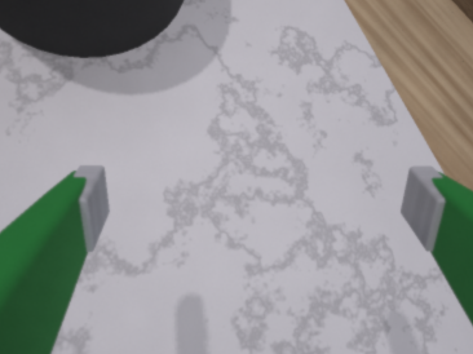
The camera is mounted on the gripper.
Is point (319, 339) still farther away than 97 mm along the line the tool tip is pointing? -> No.
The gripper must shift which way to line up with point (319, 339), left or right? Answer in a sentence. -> The lateral correction needed for point (319, 339) is to the right.
